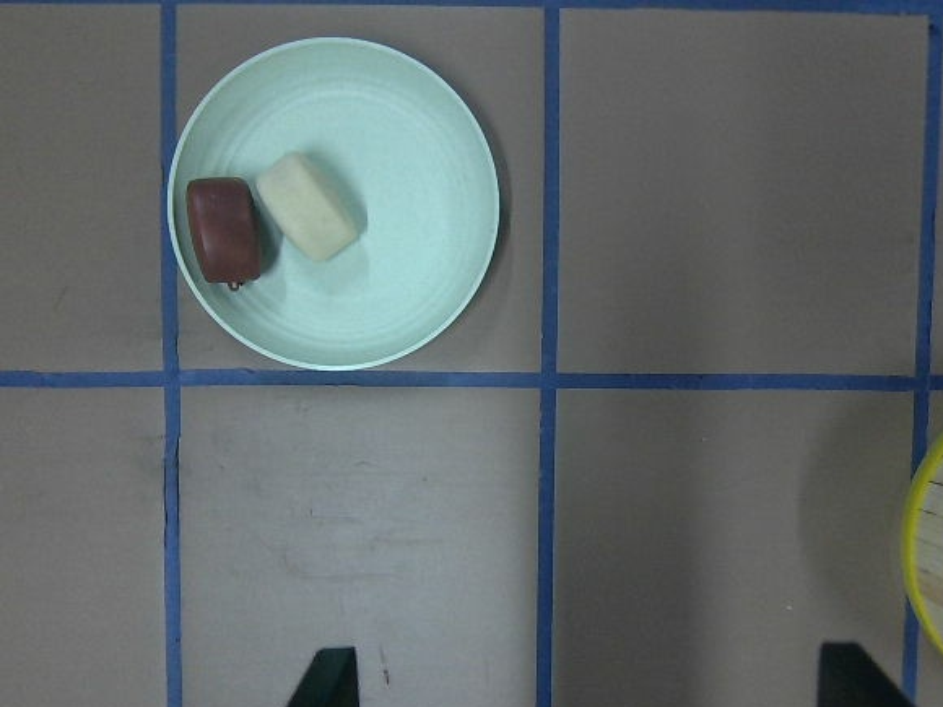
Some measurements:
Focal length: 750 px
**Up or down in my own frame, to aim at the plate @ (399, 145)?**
Up.

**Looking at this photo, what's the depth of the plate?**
About 48 cm.

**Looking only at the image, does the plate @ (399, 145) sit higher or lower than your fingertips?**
Higher.

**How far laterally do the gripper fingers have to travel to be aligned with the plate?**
Left 9 cm.

